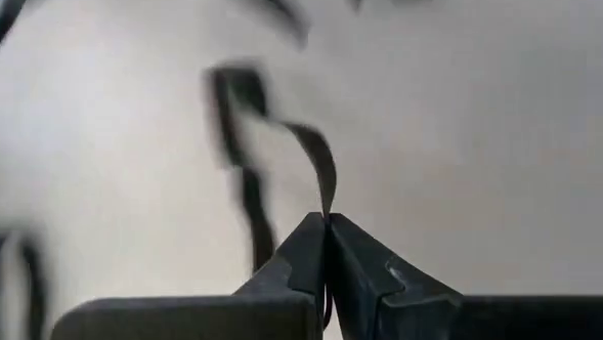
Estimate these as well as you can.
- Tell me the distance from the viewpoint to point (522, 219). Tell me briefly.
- The distance between the lens and point (522, 219) is 14.1 centimeters.
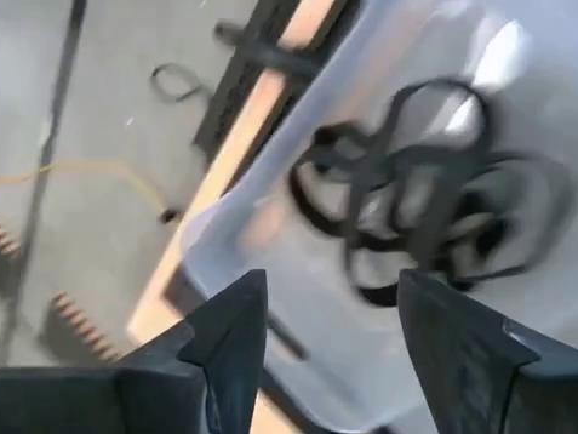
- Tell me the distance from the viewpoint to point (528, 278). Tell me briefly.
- The distance between the lens and point (528, 278) is 21.0 centimeters.
